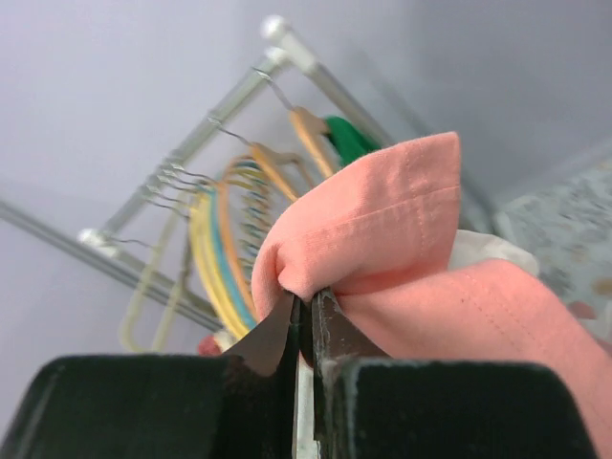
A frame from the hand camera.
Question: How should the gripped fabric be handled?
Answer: Hold the fabric firmly but gently, and keep it clear of the rack so it doesn't snag.

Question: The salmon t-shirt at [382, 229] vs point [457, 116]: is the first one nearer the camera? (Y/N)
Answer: Y

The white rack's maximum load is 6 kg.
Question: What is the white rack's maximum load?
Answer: 6 kg

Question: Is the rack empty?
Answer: No, several hangers are on the rack.

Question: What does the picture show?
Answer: A black gripper pinches a piece of salmon-coloured fabric in front of a white rack holding several hangers.

